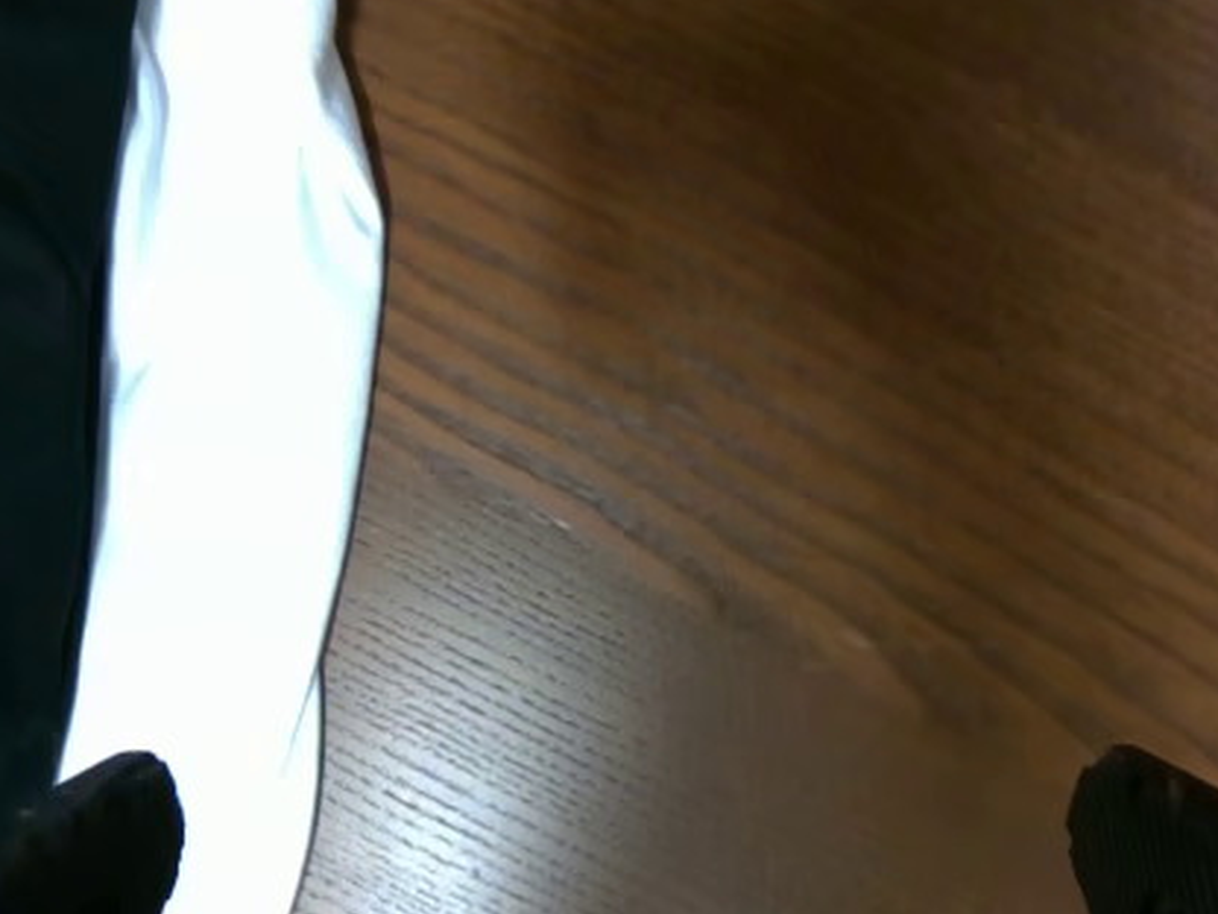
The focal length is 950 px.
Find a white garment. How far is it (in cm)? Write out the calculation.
Location: (250, 218)
Endpoints: (105, 448), (356, 472)
Span in the image = √((356 - 105)² + (472 - 448)²) = 252 px
Real span ≈ 5.8 cm
Depth = focal length · real span / span in the image = 950 · 5.8 / 252 = 21.9 cm
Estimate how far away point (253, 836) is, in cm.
24.0
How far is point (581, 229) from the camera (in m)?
0.228
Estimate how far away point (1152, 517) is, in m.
0.236
